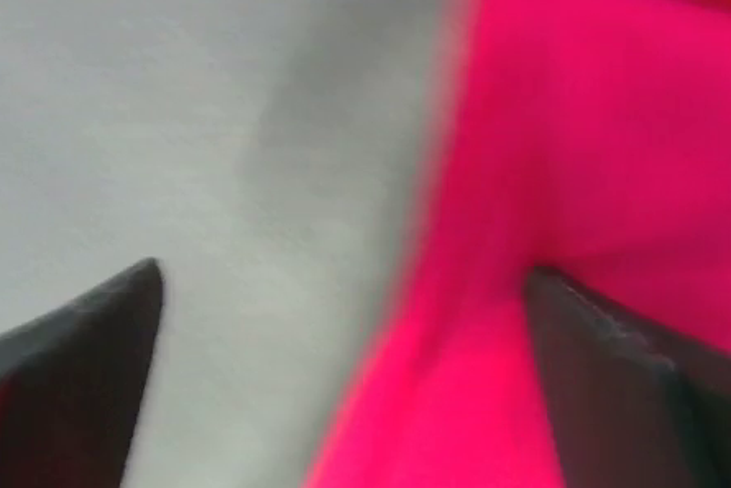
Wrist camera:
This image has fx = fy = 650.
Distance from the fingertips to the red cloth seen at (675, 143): seventy-seven millimetres.
